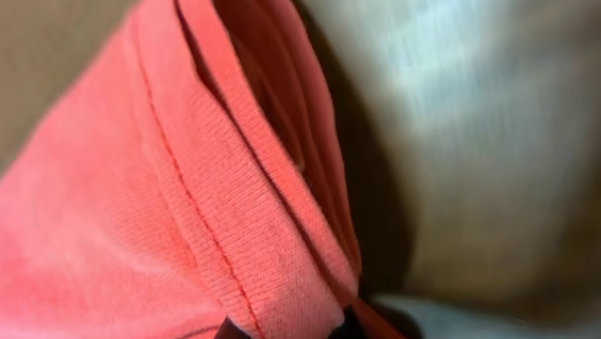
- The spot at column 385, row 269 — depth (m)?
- 0.102 metres
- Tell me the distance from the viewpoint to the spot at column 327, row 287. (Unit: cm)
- 7.9 centimetres
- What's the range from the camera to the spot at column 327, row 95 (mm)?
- 91 millimetres
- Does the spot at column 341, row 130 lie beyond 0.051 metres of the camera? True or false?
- true
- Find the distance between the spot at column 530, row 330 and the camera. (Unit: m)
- 0.092 metres
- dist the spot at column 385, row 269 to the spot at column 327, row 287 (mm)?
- 27 millimetres
